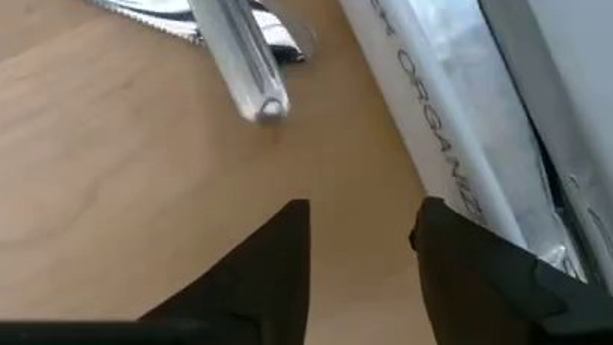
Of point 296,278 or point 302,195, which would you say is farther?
point 302,195

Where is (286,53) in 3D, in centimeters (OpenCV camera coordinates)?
(-0.5, -3.1, 12.5)

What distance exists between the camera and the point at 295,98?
12.7cm

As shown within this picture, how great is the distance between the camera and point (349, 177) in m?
0.131

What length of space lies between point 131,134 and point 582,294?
0.100 metres

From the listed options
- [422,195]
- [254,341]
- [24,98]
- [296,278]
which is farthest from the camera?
[422,195]

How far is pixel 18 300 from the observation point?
0.118 metres

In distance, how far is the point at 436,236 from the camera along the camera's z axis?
3.56 inches

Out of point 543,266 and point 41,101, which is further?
point 41,101

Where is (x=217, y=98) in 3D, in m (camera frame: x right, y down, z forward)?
(-0.023, -0.019, 0.122)

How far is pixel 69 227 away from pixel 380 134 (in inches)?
3.23

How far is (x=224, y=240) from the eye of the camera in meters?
0.126

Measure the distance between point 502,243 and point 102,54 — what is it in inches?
3.84

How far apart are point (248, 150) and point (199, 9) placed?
37 mm

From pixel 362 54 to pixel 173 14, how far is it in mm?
50

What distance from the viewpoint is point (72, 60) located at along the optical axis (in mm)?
115

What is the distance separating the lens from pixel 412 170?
0.443 ft

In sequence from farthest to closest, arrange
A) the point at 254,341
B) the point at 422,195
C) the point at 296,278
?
the point at 422,195 → the point at 296,278 → the point at 254,341

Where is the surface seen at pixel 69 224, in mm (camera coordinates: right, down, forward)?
(-57, 12, 119)

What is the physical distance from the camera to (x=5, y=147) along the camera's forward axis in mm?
114

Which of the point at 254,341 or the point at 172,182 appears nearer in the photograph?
the point at 254,341

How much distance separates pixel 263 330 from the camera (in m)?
0.065

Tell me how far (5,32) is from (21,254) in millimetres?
52
